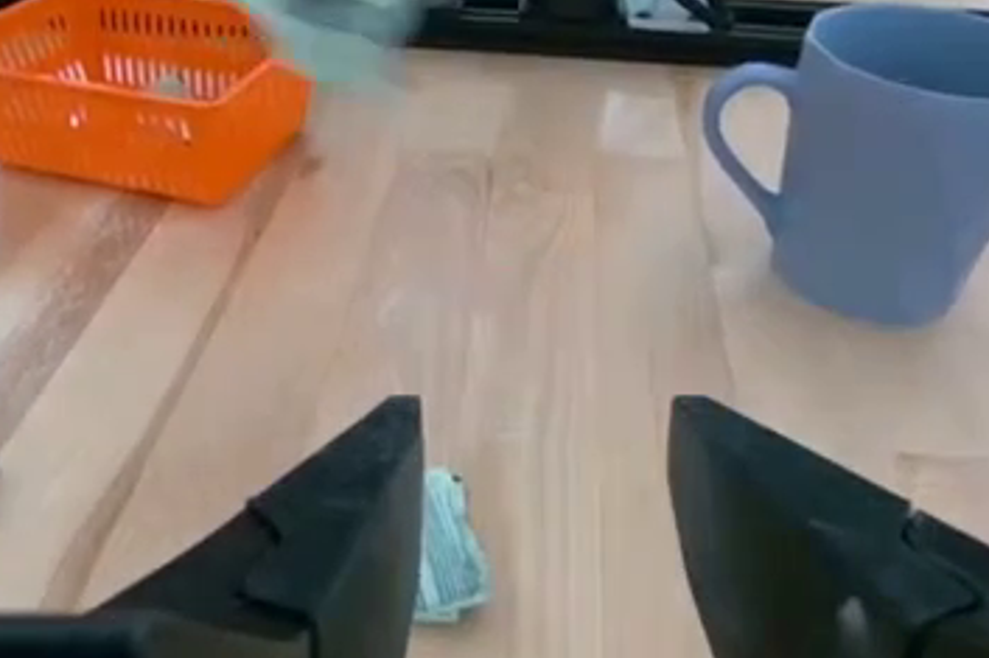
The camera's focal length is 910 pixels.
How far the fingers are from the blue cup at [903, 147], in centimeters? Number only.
23.8
